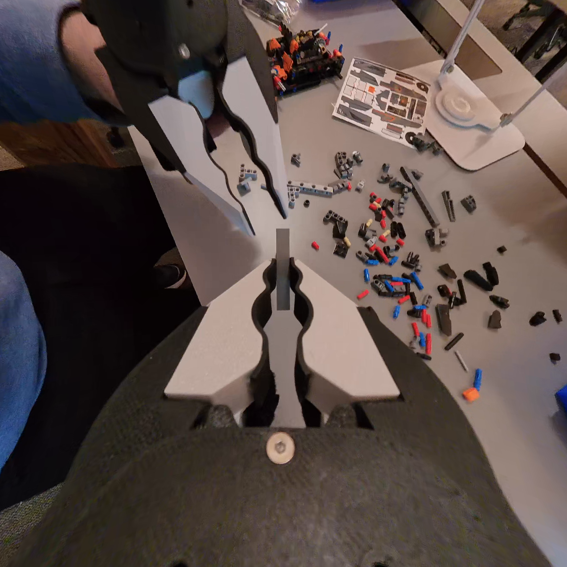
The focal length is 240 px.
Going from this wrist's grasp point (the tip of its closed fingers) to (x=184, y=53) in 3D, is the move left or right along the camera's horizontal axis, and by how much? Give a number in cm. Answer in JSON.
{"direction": "left", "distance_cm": 5.9}

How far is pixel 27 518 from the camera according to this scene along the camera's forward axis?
28.69 inches

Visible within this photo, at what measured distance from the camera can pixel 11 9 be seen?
6.66 inches

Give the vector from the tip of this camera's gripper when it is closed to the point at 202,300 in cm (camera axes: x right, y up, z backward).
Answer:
(-8.8, -3.3, -10.5)

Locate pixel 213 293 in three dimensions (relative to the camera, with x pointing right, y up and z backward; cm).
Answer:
(-7.7, -1.1, -26.2)

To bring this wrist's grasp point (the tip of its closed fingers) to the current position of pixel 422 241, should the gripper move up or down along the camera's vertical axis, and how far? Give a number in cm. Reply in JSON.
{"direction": "up", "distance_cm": 4.2}

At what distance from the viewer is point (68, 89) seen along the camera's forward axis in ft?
0.644

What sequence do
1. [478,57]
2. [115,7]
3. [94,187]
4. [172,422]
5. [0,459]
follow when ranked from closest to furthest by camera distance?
[172,422] < [115,7] < [0,459] < [94,187] < [478,57]

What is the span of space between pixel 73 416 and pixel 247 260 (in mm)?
291

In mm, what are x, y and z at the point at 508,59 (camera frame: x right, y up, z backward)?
(464, 462, -491)

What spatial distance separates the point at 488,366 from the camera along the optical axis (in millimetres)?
279

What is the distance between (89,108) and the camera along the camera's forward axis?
21.1 centimetres

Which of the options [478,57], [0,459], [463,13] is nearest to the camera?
[0,459]

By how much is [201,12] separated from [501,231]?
427 mm

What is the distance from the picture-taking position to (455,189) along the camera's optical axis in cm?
35.9

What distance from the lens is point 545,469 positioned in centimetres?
25.1

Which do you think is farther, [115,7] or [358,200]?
[358,200]

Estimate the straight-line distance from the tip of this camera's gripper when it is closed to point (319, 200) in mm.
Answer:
198

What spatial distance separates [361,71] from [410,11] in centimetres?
25.8

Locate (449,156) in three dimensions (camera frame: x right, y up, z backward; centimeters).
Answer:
(26.4, 20.1, -37.7)

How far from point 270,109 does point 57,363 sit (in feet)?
1.206

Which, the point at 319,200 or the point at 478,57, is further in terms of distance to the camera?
the point at 478,57

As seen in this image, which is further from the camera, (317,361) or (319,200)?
(319,200)

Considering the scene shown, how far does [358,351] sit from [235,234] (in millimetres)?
241

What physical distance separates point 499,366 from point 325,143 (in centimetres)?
36.7

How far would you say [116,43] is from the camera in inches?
5.17

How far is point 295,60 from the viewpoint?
35.4 centimetres
